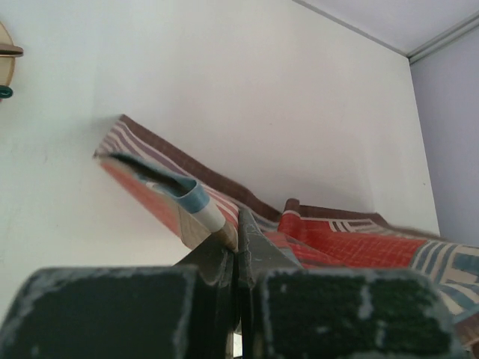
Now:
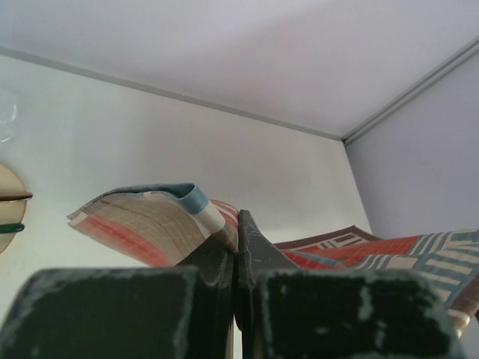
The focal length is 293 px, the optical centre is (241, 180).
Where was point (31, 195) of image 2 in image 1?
[20, 52]
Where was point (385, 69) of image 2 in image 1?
out of view
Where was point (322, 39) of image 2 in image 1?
out of view
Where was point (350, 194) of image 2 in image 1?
[409, 122]
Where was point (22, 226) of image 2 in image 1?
[10, 91]
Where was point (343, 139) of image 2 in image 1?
[409, 56]
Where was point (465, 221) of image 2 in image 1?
out of view
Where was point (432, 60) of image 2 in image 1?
out of view
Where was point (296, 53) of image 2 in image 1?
out of view
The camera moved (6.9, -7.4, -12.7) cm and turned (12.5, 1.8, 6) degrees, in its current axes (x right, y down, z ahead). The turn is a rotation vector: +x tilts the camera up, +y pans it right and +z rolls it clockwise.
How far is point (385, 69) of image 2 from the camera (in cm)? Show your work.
Match in image 1: out of view, so can't triangulate
Depth ≈ 81.7 cm
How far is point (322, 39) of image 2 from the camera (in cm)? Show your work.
Match in image 1: out of view, so can't triangulate
Depth ≈ 70.2 cm
